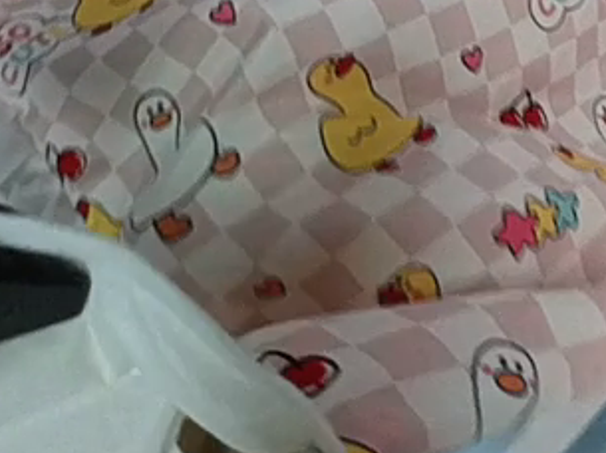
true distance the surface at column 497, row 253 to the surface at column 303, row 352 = 78 mm
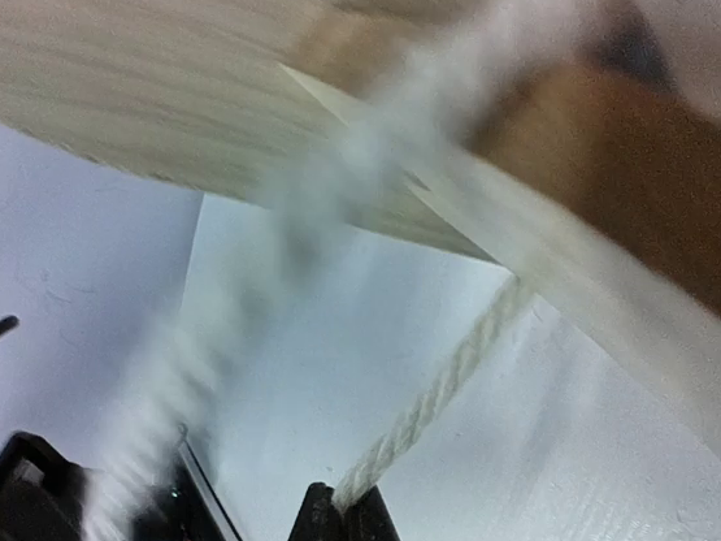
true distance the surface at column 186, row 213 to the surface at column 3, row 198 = 217 mm
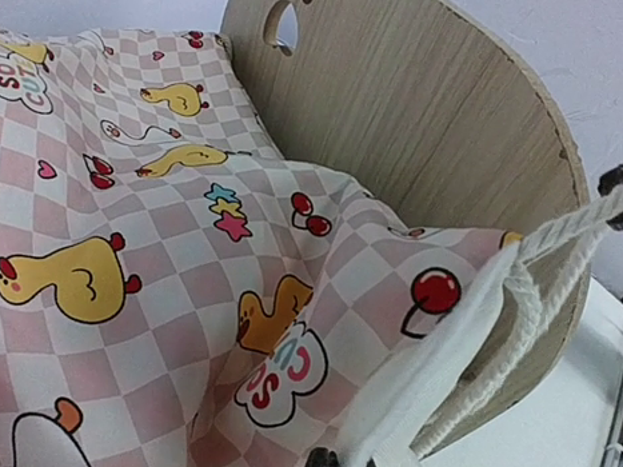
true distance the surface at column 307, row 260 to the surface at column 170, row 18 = 549 mm
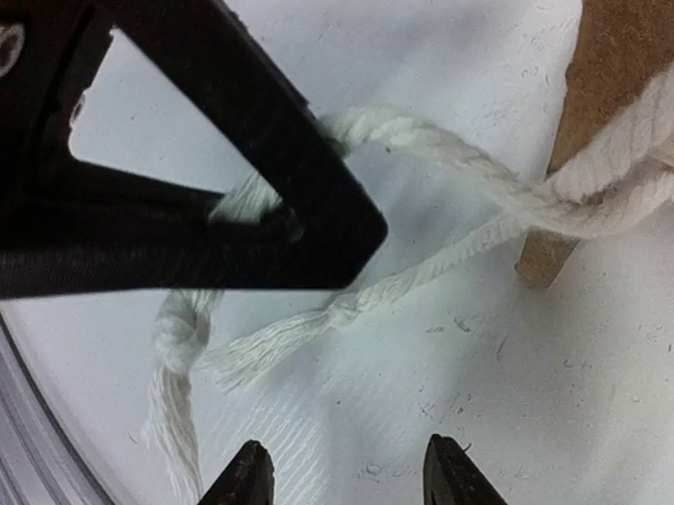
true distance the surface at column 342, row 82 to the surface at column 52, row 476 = 240 mm
